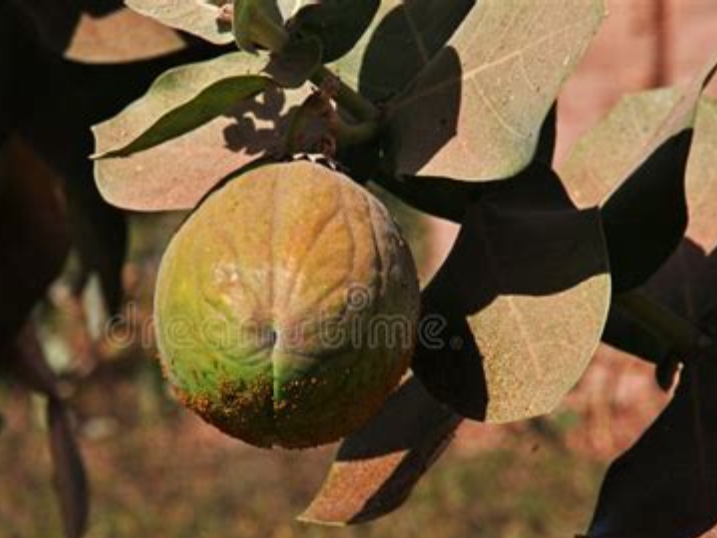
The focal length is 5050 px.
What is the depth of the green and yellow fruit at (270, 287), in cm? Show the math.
Edge pixels: (286, 161), (286, 449)
True size ≈ 8.8 cm
Apparent size = 449 - 161 = 288 px
Depth = focal length * true size / apparent size = 5050 * 8.8 / 288 = 154.3 cm
